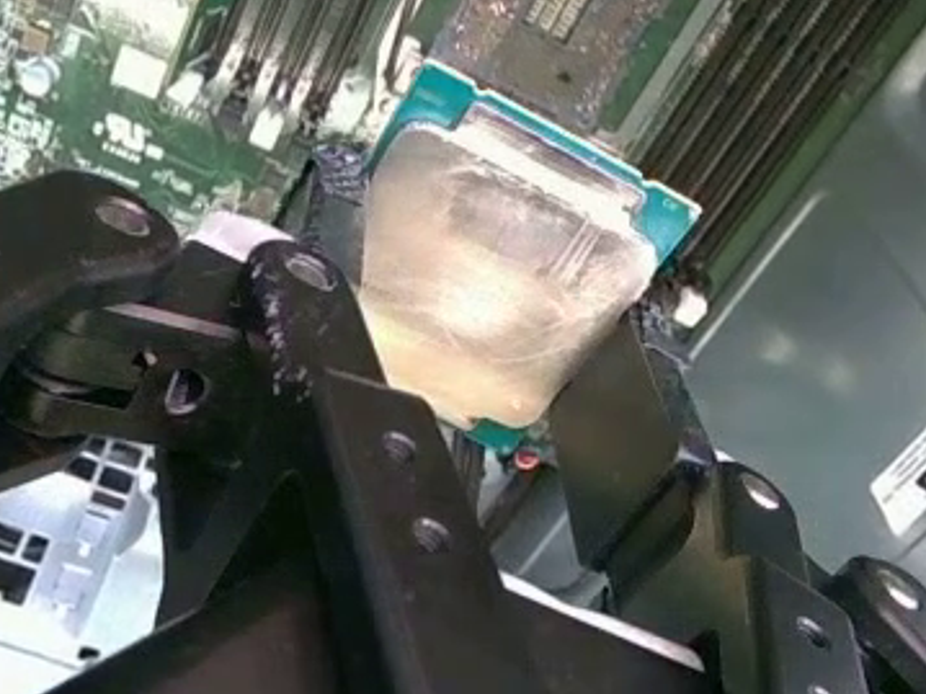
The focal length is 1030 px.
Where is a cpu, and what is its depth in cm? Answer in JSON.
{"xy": [493, 259], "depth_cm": 14.3}
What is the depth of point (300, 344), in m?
0.098
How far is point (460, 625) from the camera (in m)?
0.071
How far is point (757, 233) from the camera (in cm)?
30.7
